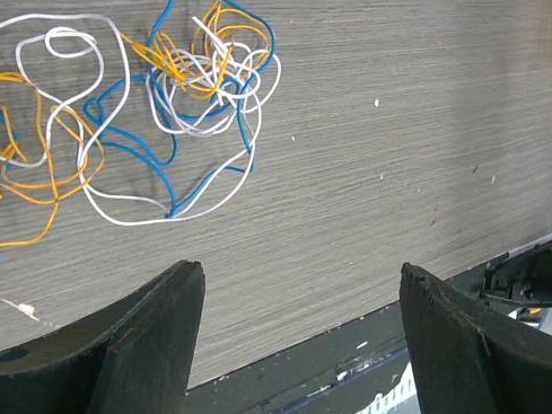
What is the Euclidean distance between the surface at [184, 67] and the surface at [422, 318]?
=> Approximately 8.1 inches.
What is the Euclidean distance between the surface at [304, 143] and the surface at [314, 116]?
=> Approximately 0.8 inches.
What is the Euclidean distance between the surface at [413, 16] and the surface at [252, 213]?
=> Approximately 7.9 inches.
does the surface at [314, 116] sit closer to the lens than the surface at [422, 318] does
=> No.
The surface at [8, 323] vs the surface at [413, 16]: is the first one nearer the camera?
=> Yes.
